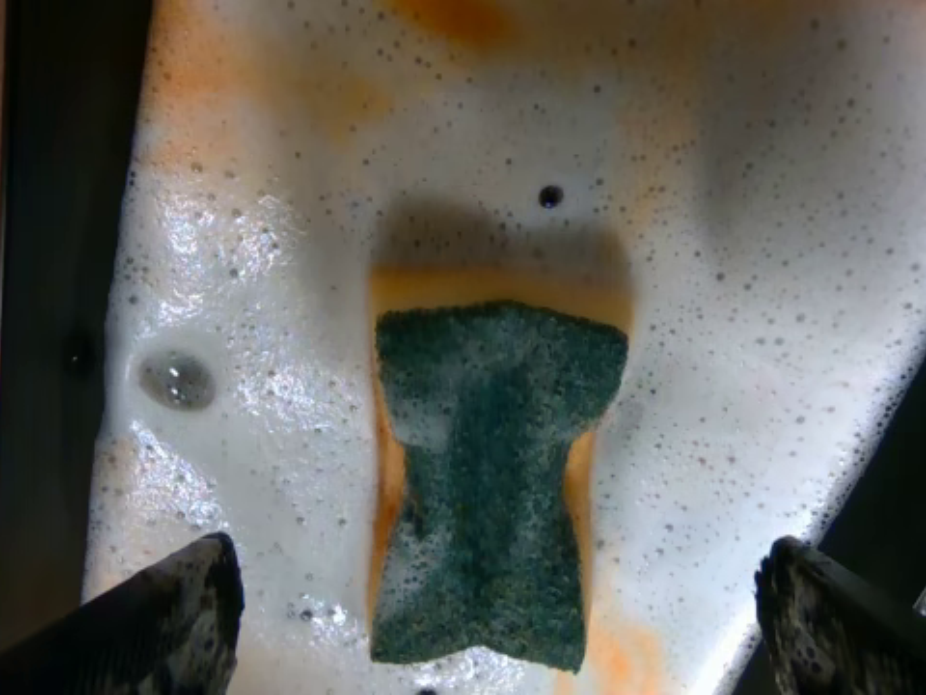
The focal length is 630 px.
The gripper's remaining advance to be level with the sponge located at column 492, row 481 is 36 mm.
